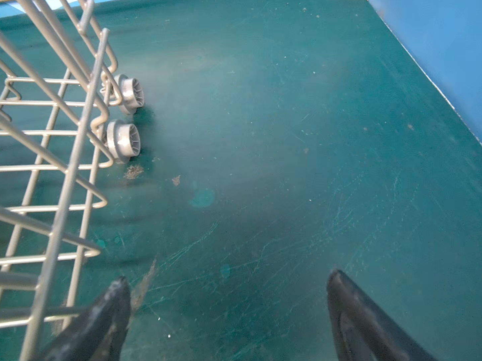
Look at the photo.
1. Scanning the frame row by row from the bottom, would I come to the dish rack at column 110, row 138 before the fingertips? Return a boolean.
False
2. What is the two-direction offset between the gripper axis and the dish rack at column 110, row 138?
8.7 centimeters left; 2.0 centimeters up
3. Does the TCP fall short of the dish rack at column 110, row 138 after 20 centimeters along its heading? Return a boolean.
False
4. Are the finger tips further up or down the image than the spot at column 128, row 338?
Up
